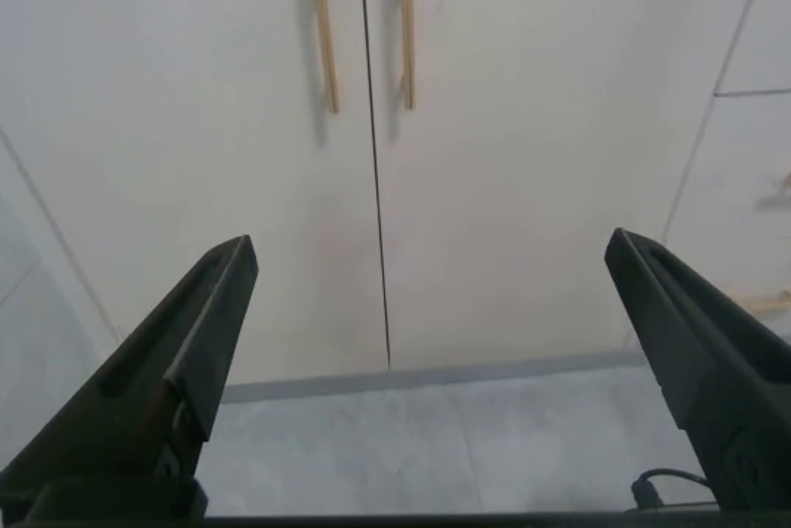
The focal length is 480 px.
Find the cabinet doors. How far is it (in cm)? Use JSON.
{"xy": [519, 175], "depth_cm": 61.2}
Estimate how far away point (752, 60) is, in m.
0.550
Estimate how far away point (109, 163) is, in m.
0.536
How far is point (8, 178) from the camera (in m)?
0.529
